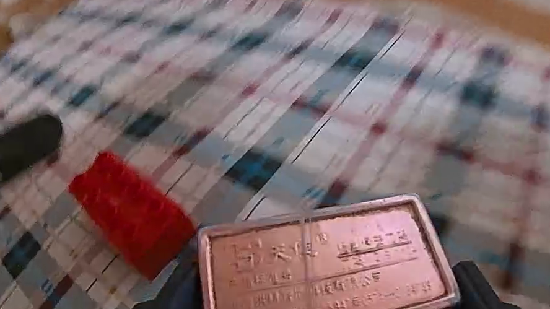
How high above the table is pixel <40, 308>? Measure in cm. It's 0.0 cm up.
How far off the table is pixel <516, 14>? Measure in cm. Its height is 2.5 cm.
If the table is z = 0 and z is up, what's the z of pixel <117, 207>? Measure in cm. Its height is 2.2 cm.
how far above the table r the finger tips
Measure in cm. The drop is 1.6 cm.
